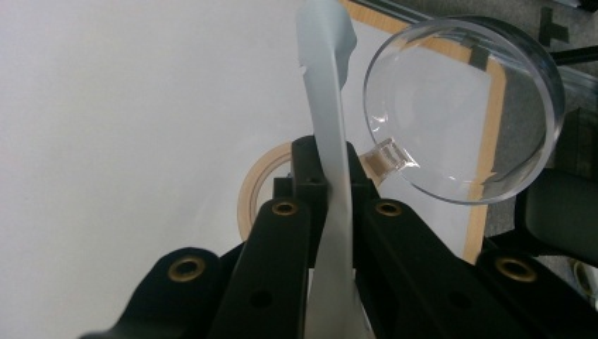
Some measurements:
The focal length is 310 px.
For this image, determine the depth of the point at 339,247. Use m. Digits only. 0.084
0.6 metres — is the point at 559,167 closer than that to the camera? no
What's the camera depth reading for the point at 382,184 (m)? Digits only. 0.277
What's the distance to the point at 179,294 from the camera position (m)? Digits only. 0.055
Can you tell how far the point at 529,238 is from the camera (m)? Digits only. 0.341
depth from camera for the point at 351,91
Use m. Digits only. 0.301
